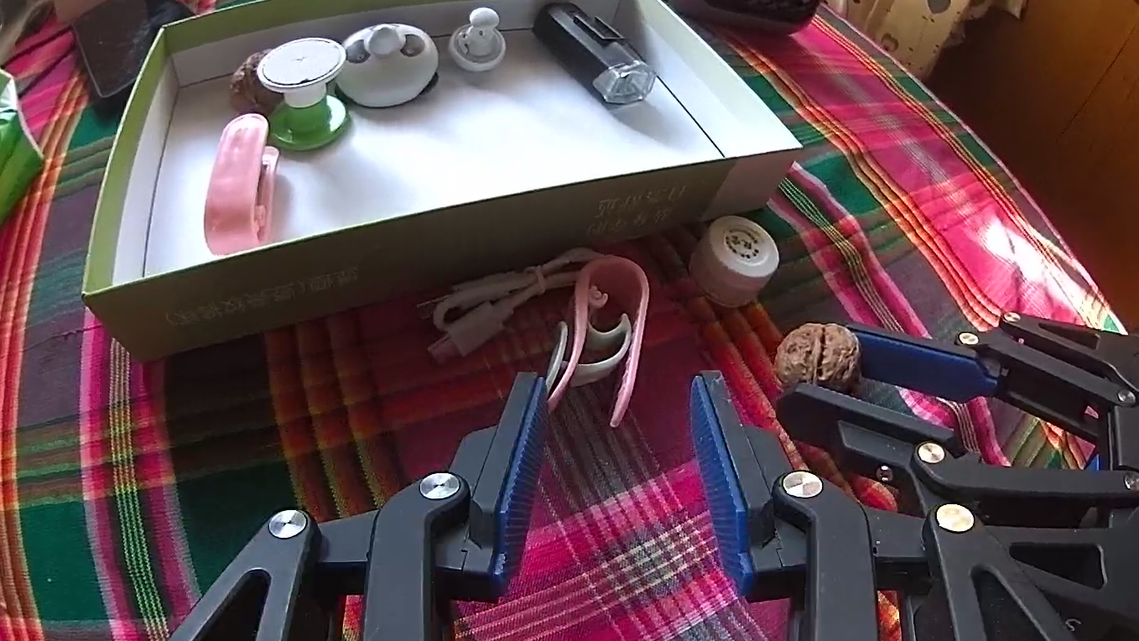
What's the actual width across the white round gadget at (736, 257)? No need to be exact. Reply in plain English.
26 millimetres wide.

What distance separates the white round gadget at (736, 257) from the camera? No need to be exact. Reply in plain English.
I'd say 164 millimetres.

